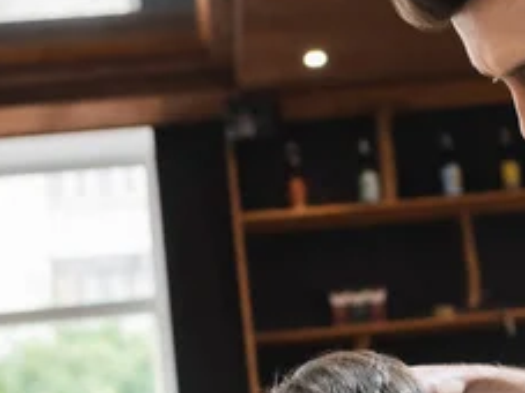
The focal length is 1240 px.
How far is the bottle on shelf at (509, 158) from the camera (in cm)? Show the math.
Edge pixels: (507, 126), (507, 190)
Actual size: about 28.9 cm
Size in the image = 190 - 126 = 64 px
Depth = focal length * actual size / size in the image = 1240 * 28.9 / 64 = 559.9 cm
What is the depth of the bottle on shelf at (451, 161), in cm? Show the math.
Edge pixels: (446, 132), (454, 196)
Actual size: about 28.5 cm
Size in the image = sqrt((454 - 446)^2 + (196 - 132)^2) = 64 px
Depth = focal length * actual size / size in the image = 1240 * 28.5 / 64 = 552.2 cm
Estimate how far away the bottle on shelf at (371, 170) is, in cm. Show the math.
Edge pixels: (368, 137), (370, 203)
Actual size: about 28.8 cm
Size in the image = sqrt((370 - 368)^2 + (203 - 137)^2) = 66 px
Depth = focal length * actual size / size in the image = 1240 * 28.8 / 66 = 541.1 cm
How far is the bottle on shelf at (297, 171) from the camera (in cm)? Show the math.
Edge pixels: (294, 141), (298, 208)
Actual size: about 29.4 cm
Size in the image = sqrt((298 - 294)^2 + (208 - 141)^2) = 67 px
Depth = focal length * actual size / size in the image = 1240 * 29.4 / 67 = 544.1 cm
